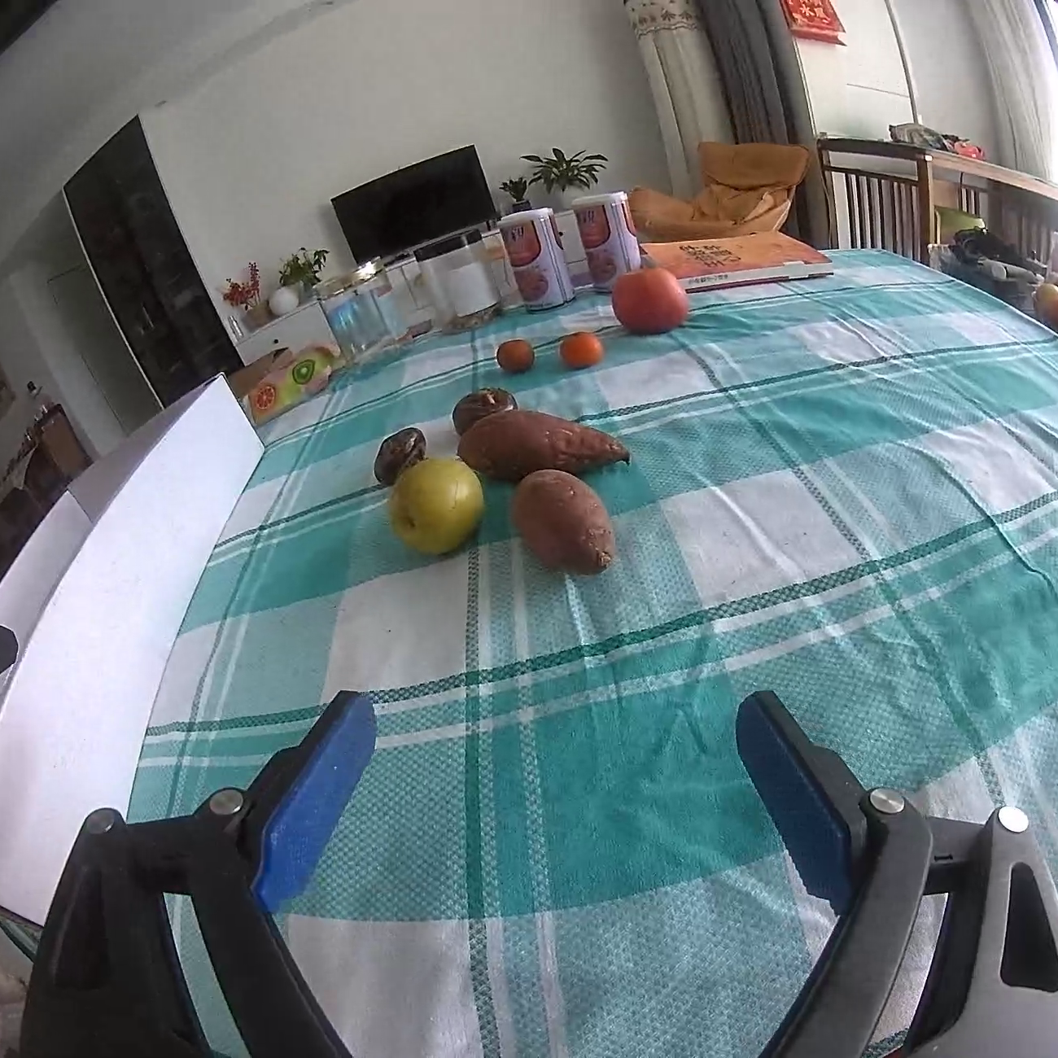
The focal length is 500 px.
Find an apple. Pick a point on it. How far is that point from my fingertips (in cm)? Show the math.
Where the fingertips would meet: at (557, 697), depth ~ 12.9 cm
Apple: at (434, 504), depth ~ 23.9 cm
Forward = object depth - fingertip depth = 23.9 - 12.9 = 11.0 cm
Right of the fingertips ~ -5.9 cm
Down from the fingertips ~ -6.3 cm
Straight-line distance = sqrt(forward**2 + right**2 + down**2) = sqrt(11.0**2 + (-5.9)**2 + (-6.3)**2) = 14.0 cm
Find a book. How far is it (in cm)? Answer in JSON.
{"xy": [769, 255], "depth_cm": 46.7}
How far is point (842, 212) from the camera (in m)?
1.584
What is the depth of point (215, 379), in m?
0.382
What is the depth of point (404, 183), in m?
2.125
